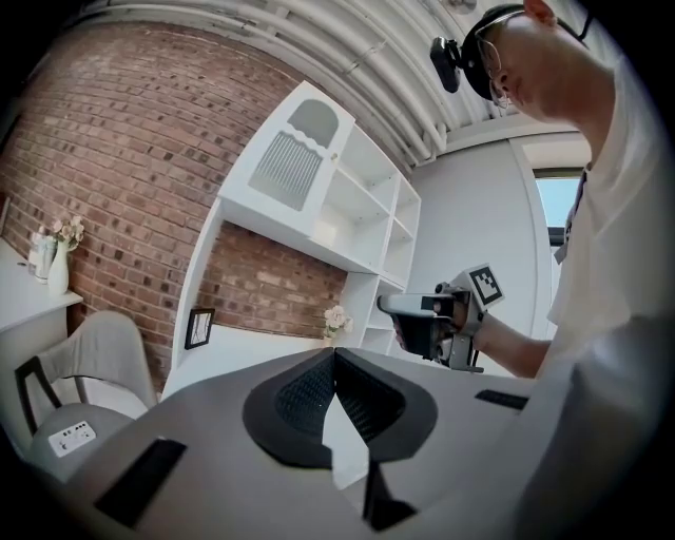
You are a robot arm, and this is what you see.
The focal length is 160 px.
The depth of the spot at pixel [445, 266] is 1053 millimetres.
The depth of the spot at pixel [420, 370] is 70 millimetres.
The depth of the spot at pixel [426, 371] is 68 millimetres.
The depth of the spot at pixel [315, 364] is 84 millimetres.
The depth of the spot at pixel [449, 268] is 1030 millimetres.
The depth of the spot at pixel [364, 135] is 672 millimetres.
